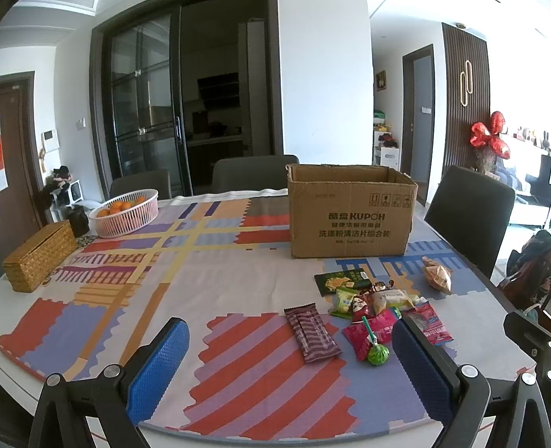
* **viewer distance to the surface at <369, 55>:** 1.3 meters.
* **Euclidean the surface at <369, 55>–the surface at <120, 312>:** 1.8 meters.
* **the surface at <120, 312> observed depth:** 0.3 meters.
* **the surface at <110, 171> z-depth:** 1.8 meters.
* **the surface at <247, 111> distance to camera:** 1.7 meters.
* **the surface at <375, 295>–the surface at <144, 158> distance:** 2.0 meters.
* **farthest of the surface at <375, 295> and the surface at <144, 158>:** The surface at <144, 158>.
